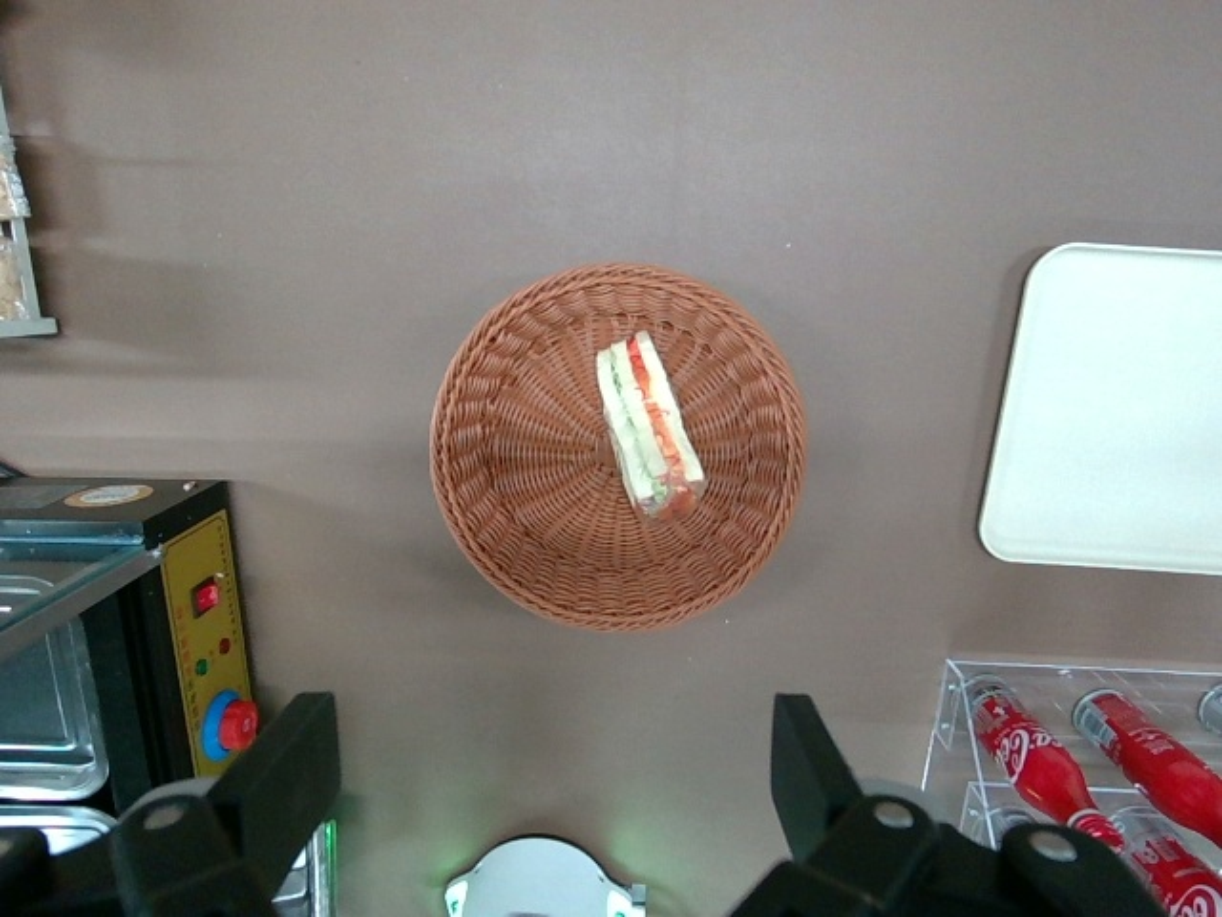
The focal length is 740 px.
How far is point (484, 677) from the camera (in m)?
0.691
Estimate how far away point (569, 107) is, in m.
0.564
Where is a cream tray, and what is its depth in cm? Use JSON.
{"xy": [1116, 411], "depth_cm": 60.9}
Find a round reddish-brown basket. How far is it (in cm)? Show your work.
Pixel: (497, 480)
Endpoints: (430, 447), (804, 447)
Size in pixels = 804 - 430 = 374 px
True size ≈ 29.0 cm
Distance = focal length · true size / size in pixels = 740 · 29.0 / 374 = 57.4 cm
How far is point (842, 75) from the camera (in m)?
0.553
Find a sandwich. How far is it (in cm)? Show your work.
Pixel: (650, 425)
Endpoints: (612, 438), (680, 413)
Size in pixels = √((680 - 612)² + (438 - 413)²) = 72 px
True size ≈ 5.3 cm
Distance = focal length · true size / size in pixels = 740 · 5.3 / 72 = 54.5 cm
